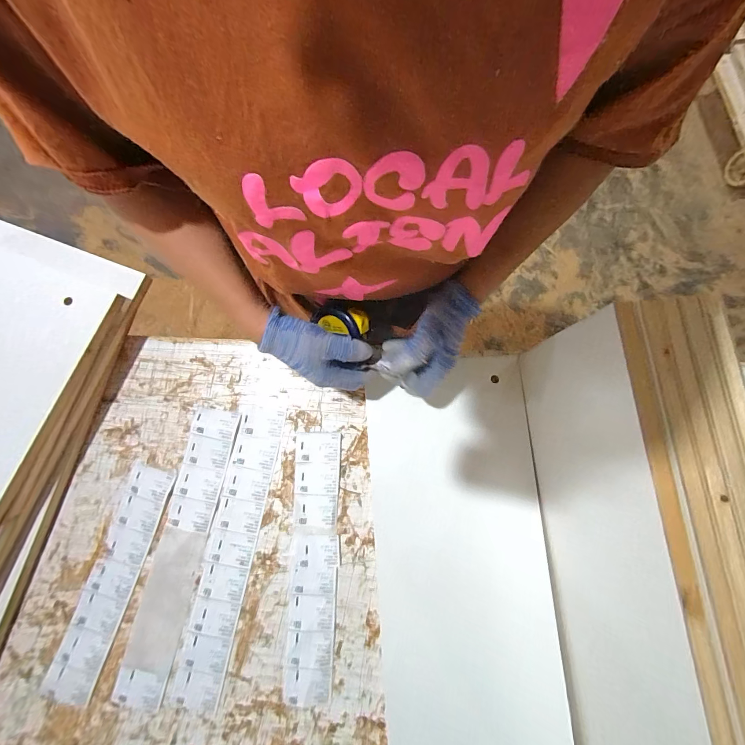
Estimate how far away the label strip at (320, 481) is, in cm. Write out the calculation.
Endpoints: (319, 432), (315, 530)
Real size ≈ 13.0 cm
Apparent size = sqrt((319 - 315)^2 + (530 - 432)^2) = 98 px
Focal length ≈ 340 px
Depth = focal length * real size / apparent size = 340 * 13.0 / 98 = 45.1 cm
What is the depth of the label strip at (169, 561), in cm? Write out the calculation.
Endpoints: (223, 410), (135, 710)
Real size ≈ 40.1 cm
Apparent size = sqrt((223 - 135)^2 + (710 - 410)^2) = 313 px
Depth = focal length * real size / apparent size = 340 * 40.1 / 313 = 43.6 cm
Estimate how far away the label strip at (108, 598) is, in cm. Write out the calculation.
Endpoints: (158, 469), (60, 704)
Real size ≈ 31.8 cm
Apparent size = sqrt((158 - 60)^2 + (704 - 469)^2) = 255 px
Depth = focal length * real size / apparent size = 340 * 31.8 / 255 = 42.4 cm
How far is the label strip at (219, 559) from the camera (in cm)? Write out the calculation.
Endpoints: (265, 408), (189, 710)
Real size ≈ 40.1 cm
Apparent size = sqrt((265 - 189)^2 + (710 - 408)^2) = 311 px
Depth = focal length * real size / apparent size = 340 * 40.1 / 311 = 43.8 cm
